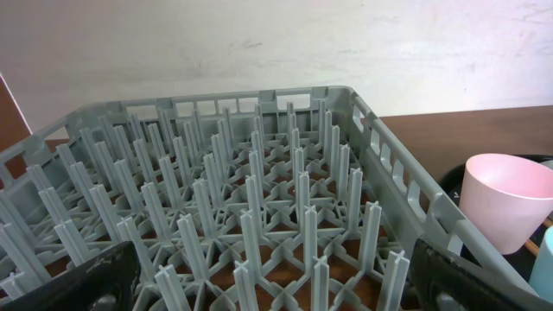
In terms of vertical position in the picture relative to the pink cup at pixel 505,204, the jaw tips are further down.
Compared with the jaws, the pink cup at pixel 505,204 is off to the right.
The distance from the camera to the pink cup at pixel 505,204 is 246 millimetres.
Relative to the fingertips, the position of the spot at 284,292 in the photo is lower.
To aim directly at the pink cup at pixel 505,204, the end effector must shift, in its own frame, down.
